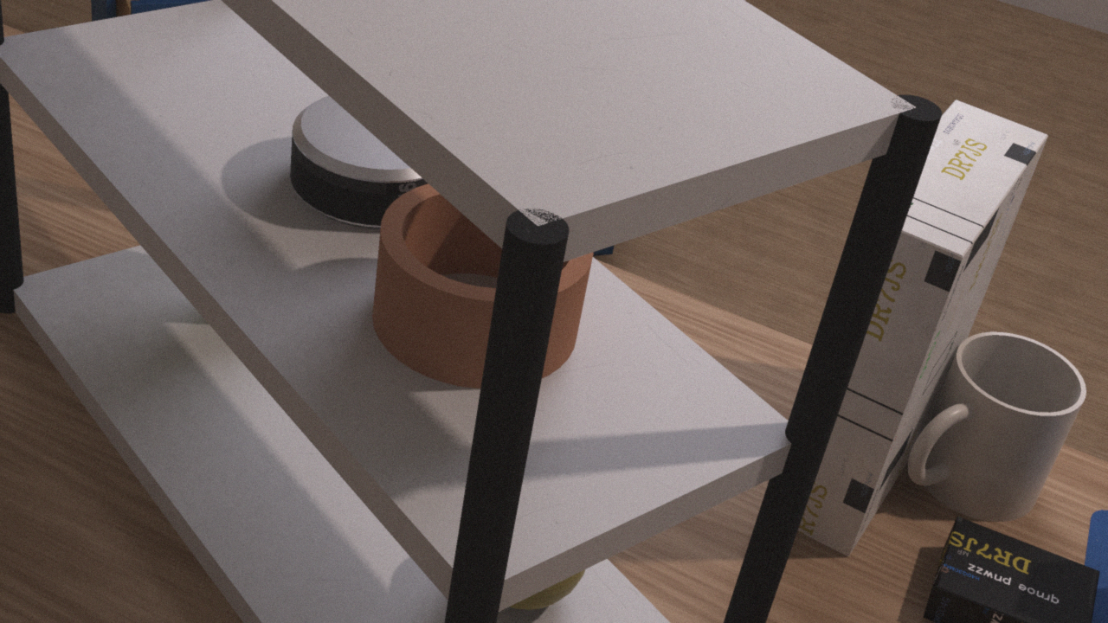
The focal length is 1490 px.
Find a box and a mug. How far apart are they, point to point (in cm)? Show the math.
Box: at (1007, 581), depth ~ 83.1 cm
Mug: at (993, 436), depth ~ 87.3 cm
Difference across the image ~ 7.8 cm
Depth difference = 87.3 - 83.1 = 4.2 cm
Total distance = sqrt(difference across the image**2 + depth difference**2) = sqrt(7.8**2 + 4.2**2) = 8.9 cm
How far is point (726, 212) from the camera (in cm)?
289.6
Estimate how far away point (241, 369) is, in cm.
89.2
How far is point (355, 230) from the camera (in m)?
0.73
